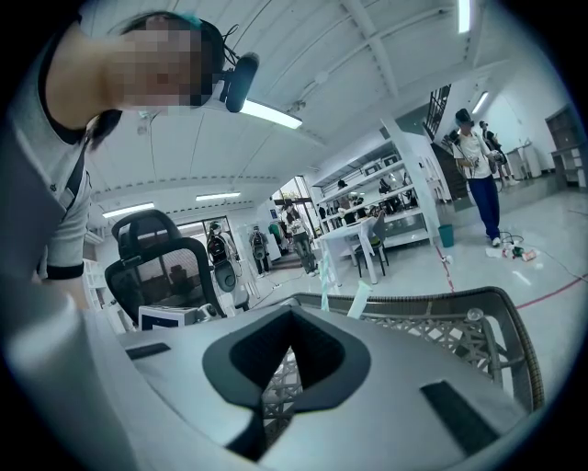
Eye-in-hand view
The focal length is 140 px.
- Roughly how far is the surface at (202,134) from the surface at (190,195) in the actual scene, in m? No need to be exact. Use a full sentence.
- Taking depth into account, the surface at (202,134) and the surface at (190,195) are 1.85 metres apart.
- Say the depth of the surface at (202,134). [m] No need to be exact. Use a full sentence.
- The surface at (202,134) lies at roughly 1.50 metres from the camera.
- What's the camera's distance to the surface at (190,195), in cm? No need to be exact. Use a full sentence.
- The camera sees the surface at (190,195) at a depth of 283 centimetres.
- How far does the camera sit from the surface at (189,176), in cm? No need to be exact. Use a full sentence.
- In this image, the depth of the surface at (189,176) is roughly 221 centimetres.
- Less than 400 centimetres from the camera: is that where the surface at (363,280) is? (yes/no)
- Yes.
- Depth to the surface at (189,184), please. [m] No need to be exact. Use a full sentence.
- The camera sees the surface at (189,184) at a depth of 2.25 metres.
